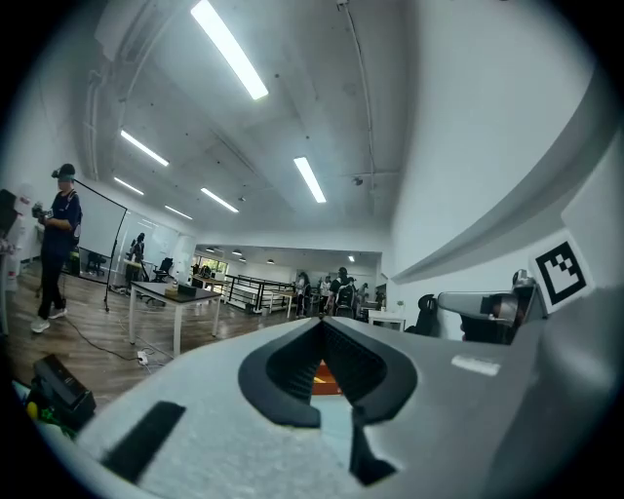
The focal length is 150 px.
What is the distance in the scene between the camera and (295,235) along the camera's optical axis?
4.196 m

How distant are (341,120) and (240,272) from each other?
6002mm

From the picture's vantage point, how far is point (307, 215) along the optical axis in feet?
13.955

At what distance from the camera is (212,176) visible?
3.287 meters

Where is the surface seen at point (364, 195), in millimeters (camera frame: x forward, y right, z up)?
(3088, 1084, 1146)

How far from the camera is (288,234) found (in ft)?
14.063

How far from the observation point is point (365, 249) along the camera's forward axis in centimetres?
351.2

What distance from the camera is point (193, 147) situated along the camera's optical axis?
7.595ft

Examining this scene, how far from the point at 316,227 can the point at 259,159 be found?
222.8 cm

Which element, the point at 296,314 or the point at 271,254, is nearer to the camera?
the point at 296,314

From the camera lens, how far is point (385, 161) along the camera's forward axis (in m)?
2.009

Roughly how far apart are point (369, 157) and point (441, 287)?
85.53 inches

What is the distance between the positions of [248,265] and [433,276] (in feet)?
19.559

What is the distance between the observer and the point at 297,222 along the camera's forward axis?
429.4cm

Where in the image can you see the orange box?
(325, 375)

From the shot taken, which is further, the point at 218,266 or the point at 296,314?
the point at 218,266

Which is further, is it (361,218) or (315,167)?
(361,218)

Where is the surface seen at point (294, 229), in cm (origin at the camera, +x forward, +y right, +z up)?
(425.7, -59.7, 50.8)
